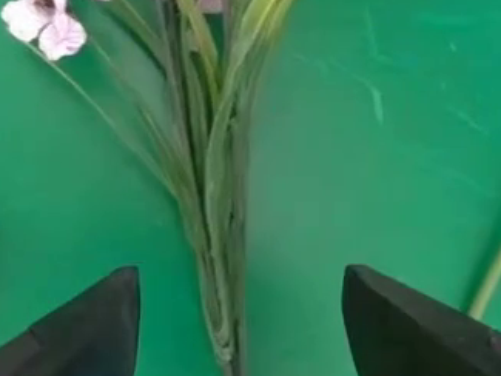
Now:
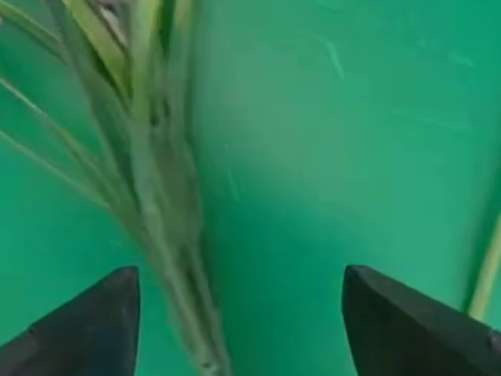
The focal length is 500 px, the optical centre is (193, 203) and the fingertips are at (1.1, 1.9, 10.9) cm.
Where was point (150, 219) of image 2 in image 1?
[209, 195]
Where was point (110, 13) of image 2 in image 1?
[201, 20]
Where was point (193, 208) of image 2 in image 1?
[236, 200]
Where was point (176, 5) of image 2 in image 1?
[271, 23]
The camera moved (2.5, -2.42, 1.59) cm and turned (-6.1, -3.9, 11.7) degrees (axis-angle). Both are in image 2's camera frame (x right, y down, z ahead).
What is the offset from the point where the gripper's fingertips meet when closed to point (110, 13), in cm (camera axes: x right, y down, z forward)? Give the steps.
In image 1: (201, 20)
Lens distortion: small
With the camera's turn undone = (201, 20) rotated by (6.1, 3.9, -11.7) degrees = (191, -44)
Disparity in x = 191 - 110 = 81 px
Pixels from centre = 191 - 193 = -2 px
Depth = (focal length * move right - pixels from centre * move ahead) / disparity = (500 * 2.5 - (-2) * 1.59) / 81 = (1250 - (-3.18)) / 81 = 1253.18 / 81 = 15.5 cm
Right of the camera = (x - centre x) * depth / focal length = (110 - 193) * 15.5 / 500 = -2.6 cm
Down from the camera = (y - centre y) * depth / focal length = (13 - 203) * 15.5 / 500 = -5.9 cm
From the fingertips = (right, down, depth) - fingertips = (-2.6, -5.9, 15.5) - (1.1, 1.9, 10.9) = (-3.7, -7.8, 4.6) cm
Between the fingers? no
